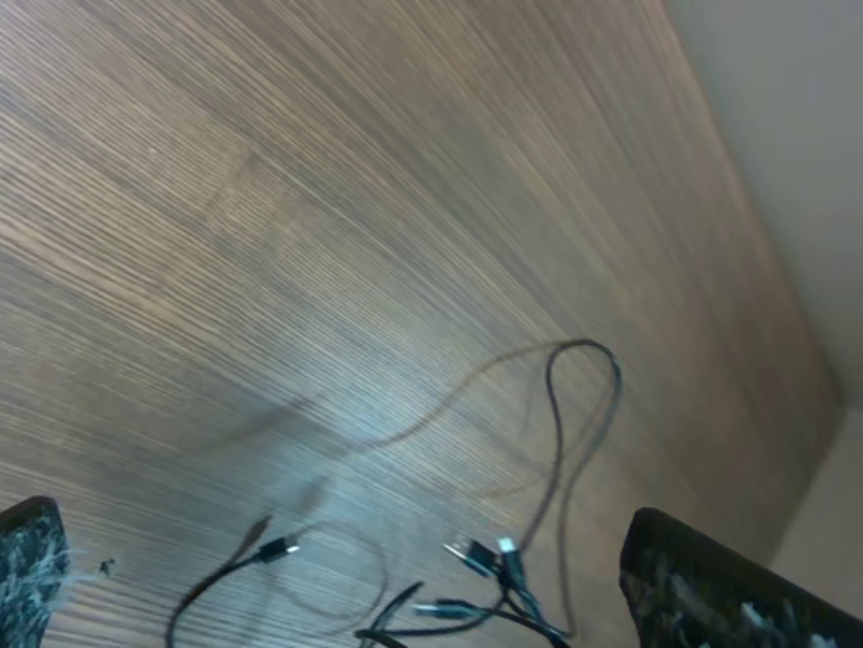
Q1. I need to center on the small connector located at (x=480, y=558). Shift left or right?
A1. right

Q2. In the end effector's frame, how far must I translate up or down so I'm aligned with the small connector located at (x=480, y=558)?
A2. 29.7 centimetres down

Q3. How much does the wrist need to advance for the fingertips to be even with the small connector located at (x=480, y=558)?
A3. 26.2 centimetres

